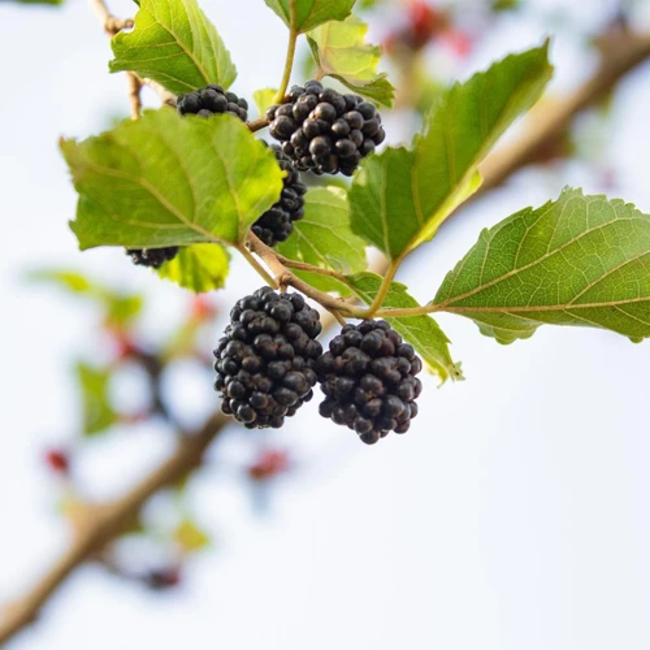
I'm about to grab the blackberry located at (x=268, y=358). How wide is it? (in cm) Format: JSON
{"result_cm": 1.5}
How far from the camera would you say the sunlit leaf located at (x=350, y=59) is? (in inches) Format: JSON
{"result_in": 9.1}
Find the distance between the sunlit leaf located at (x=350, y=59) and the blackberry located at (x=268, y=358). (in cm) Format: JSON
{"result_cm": 6.8}
